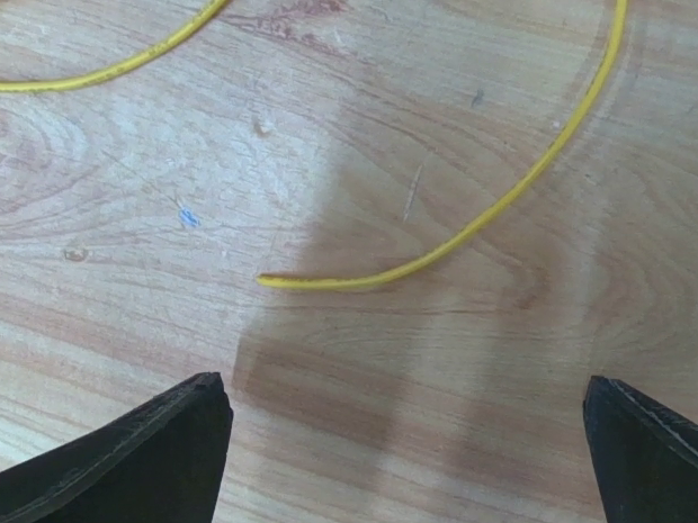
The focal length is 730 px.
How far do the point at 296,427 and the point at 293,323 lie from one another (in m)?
0.03

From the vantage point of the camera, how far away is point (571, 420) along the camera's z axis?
0.15 m

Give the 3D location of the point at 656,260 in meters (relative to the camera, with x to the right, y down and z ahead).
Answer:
(0.060, 0.000, 0.137)

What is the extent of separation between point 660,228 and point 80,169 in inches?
4.60

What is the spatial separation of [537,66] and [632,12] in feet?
0.06

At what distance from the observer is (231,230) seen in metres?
0.15

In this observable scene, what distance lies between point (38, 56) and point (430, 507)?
0.12m

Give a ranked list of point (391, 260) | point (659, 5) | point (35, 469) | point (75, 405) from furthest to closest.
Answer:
point (75, 405), point (391, 260), point (659, 5), point (35, 469)

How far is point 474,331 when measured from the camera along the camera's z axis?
0.484ft

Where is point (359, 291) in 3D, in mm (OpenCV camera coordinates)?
(3, 6, 150)

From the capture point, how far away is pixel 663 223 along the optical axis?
0.14 metres

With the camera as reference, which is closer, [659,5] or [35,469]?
[35,469]

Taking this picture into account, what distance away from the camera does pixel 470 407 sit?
5.98 inches

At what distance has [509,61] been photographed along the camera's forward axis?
134mm

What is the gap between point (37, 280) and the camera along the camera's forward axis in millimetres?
164

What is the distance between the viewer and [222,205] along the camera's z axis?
0.497 ft

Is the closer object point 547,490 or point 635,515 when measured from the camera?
point 635,515
